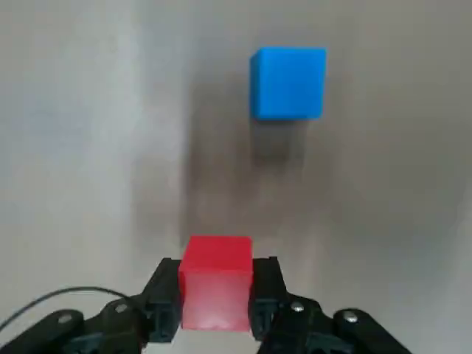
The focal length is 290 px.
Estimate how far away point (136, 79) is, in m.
0.174
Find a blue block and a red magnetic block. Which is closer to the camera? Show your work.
Blue block: pixel (287, 82), depth ≈ 15.1 cm
Red magnetic block: pixel (216, 289), depth ≈ 12.2 cm
Depths: 12.2 < 15.1
Answer: red magnetic block
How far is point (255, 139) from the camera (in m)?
0.192
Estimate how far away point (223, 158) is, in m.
0.193
